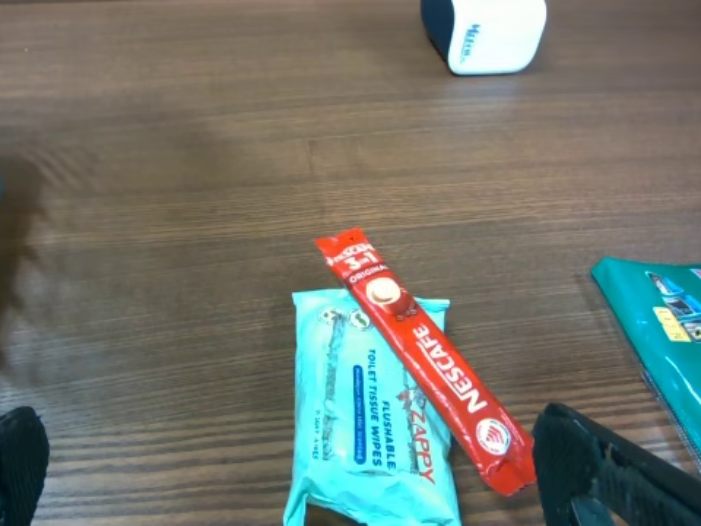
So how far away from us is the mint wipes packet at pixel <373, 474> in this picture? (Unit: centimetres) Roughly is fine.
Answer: 19 cm
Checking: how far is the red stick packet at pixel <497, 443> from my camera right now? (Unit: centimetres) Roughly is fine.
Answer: 20 cm
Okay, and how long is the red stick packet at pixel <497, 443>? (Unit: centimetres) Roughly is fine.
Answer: 15 cm
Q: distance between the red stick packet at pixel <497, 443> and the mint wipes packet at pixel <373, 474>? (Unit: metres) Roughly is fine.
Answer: 0.06 m
